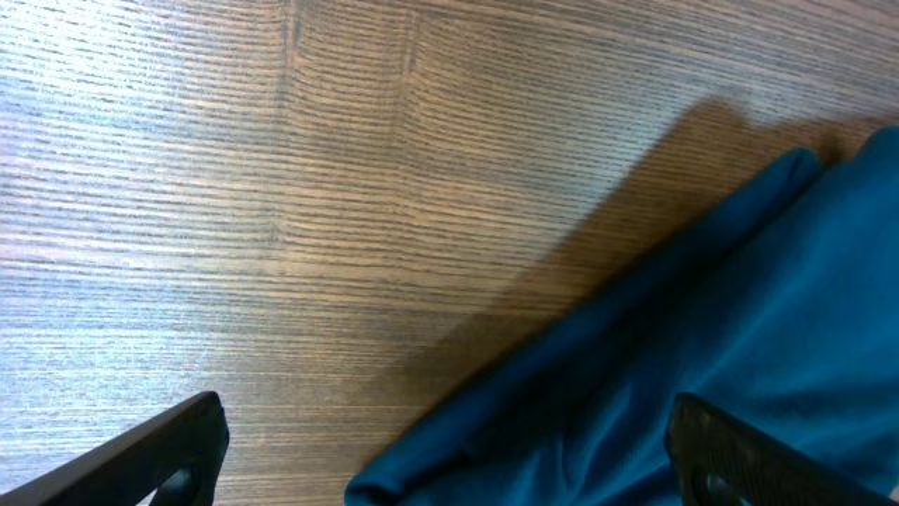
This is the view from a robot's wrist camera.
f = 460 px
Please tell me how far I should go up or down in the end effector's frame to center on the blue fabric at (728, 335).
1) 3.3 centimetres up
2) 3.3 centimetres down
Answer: 2) 3.3 centimetres down
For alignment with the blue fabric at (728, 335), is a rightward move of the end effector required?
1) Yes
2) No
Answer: 1) Yes
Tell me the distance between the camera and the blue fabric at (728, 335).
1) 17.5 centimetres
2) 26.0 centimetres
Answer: 1) 17.5 centimetres
